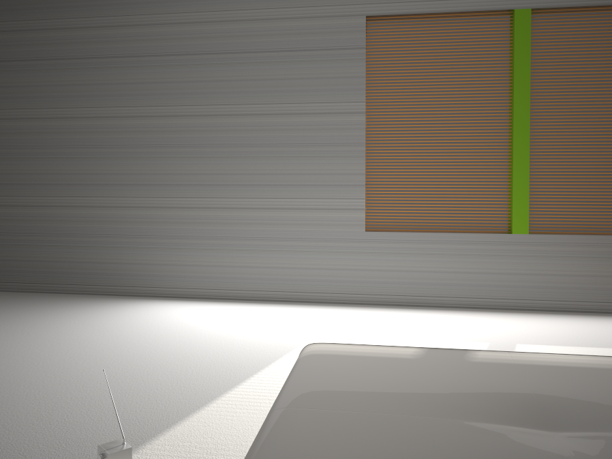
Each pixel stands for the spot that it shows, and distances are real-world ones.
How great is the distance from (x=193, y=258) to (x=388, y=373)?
391 centimetres

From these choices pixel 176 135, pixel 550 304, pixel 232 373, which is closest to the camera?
pixel 232 373

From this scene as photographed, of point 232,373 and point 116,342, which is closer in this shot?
point 232,373

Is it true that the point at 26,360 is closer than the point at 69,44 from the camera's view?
Yes

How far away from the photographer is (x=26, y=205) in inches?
234

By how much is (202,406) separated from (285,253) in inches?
102

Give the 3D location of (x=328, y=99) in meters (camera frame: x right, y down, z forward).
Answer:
(0.21, -1.18, 5.40)

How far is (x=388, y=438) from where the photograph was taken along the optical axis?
1.57 metres

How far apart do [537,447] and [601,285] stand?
415cm

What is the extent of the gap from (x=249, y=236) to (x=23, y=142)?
2.47 meters

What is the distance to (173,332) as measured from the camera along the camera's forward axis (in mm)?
4553

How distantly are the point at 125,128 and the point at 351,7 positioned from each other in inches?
95.0

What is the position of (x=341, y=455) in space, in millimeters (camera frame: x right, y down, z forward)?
(83, 537, 1472)

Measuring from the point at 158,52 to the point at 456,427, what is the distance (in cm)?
487

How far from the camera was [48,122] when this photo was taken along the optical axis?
19.1ft

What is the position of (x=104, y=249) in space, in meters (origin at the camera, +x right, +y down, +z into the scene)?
(-1.96, 0.19, 5.86)

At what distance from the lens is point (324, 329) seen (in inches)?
184

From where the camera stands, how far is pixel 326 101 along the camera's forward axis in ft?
17.7

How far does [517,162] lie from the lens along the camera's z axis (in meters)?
5.22

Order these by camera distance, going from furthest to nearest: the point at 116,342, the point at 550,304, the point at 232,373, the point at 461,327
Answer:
the point at 550,304
the point at 461,327
the point at 116,342
the point at 232,373

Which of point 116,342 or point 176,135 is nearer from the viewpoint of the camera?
point 116,342

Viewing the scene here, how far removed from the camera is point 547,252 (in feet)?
17.2

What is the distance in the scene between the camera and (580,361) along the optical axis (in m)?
2.20
